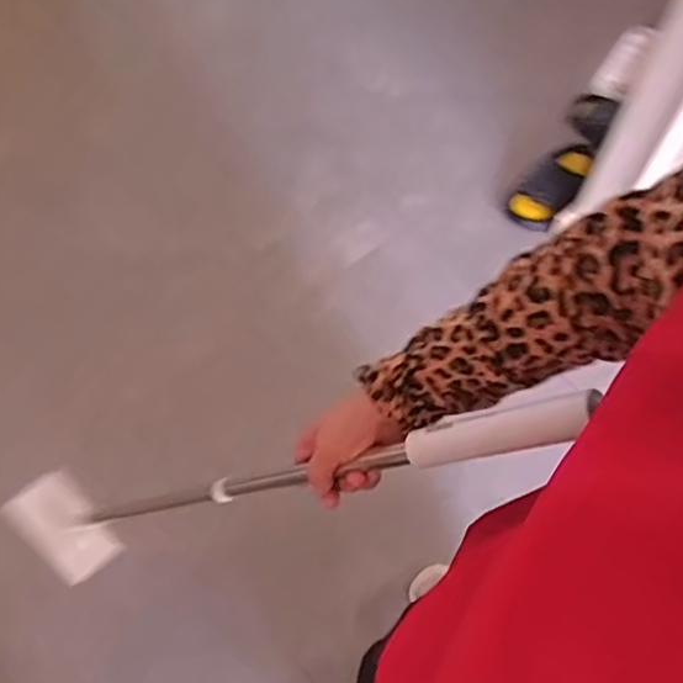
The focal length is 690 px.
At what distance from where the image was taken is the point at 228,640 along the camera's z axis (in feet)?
4.353

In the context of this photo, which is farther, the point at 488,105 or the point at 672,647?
the point at 488,105

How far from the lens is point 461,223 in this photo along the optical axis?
1.815 m

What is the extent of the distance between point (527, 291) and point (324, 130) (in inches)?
59.15

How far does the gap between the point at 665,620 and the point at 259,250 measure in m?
1.658

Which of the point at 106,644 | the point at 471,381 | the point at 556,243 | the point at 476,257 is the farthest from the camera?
the point at 476,257

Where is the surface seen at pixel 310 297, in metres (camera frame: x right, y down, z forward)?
(-0.081, -0.113, 1.799)

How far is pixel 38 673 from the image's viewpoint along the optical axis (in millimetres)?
1244

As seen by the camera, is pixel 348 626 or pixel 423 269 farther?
pixel 423 269

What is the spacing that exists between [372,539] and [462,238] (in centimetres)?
78.2

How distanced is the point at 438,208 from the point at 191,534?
104.6 centimetres

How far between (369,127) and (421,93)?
7.83 inches

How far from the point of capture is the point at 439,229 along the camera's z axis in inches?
72.19

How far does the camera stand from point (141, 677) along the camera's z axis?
1280mm

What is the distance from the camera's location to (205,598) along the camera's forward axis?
133.2cm

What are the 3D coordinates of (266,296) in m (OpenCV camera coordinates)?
(-0.193, -0.117, 1.805)

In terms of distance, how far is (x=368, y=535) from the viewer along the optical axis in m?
1.398

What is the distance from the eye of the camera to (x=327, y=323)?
178.4 cm

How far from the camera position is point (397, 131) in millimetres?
1917

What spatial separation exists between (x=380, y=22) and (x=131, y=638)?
5.469 feet

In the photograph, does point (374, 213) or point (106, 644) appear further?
point (374, 213)

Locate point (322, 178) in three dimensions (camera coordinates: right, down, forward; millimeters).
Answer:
(-49, -426, 1815)

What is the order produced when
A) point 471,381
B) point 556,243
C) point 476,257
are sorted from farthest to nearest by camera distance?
1. point 476,257
2. point 471,381
3. point 556,243
